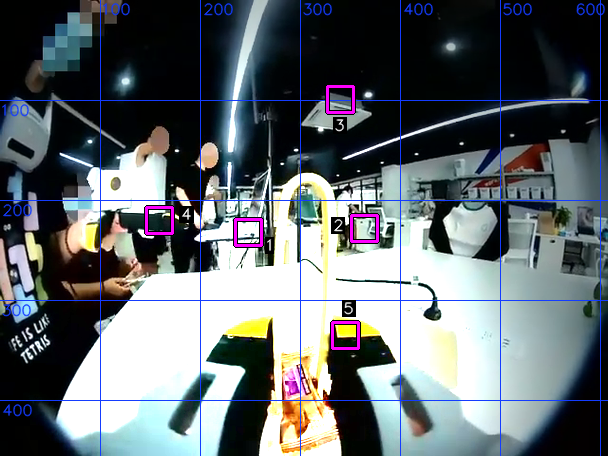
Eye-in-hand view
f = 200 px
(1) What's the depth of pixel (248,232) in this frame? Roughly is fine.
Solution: 73 centimetres
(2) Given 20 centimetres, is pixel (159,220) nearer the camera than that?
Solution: no
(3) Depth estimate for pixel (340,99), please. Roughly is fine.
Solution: 256 centimetres
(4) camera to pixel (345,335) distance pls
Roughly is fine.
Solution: 8 centimetres
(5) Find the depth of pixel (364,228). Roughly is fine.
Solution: 417 centimetres
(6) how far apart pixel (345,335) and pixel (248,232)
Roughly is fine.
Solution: 68 centimetres
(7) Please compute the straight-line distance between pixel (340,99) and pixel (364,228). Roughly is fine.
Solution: 266 centimetres
